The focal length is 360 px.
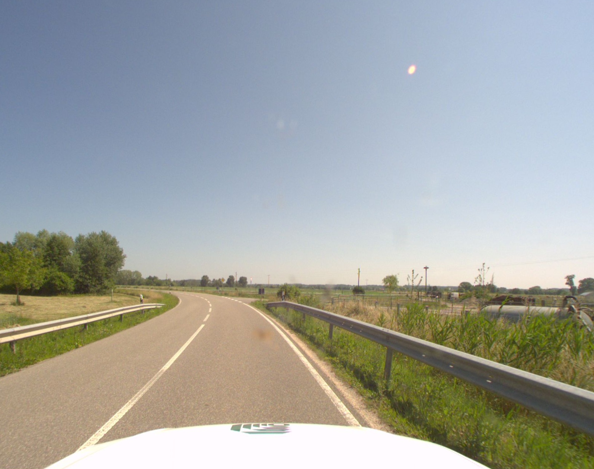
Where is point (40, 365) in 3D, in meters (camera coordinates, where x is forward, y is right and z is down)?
(6.91, -5.53, 2.75)

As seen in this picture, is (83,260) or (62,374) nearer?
(62,374)

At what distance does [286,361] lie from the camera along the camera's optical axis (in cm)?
704

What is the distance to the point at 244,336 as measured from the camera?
10673 millimetres

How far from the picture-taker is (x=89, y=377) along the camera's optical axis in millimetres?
5811

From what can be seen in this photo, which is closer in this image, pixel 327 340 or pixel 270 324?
pixel 327 340

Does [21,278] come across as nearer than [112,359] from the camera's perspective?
No

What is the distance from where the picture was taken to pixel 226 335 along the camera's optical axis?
1097cm

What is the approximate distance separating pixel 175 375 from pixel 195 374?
1.18 feet

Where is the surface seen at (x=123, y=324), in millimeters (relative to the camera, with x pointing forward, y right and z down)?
(14396, -7471, 3747)

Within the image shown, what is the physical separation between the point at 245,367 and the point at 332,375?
1.64m

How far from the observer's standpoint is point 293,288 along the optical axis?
3739 cm

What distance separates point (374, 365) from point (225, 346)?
4.17 meters

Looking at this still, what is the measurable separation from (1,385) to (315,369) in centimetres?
548

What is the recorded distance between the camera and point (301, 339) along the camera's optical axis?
34.0 feet

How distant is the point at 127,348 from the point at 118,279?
74421 mm

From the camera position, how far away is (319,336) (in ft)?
35.6

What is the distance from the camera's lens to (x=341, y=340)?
10194 millimetres

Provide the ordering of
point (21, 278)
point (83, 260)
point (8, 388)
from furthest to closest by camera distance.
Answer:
point (83, 260)
point (21, 278)
point (8, 388)

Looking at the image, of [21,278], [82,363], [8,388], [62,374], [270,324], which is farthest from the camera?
[21,278]

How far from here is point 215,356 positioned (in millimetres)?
7680

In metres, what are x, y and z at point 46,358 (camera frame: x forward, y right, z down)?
(7.67, -5.98, 2.88)

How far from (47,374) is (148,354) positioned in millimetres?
2237
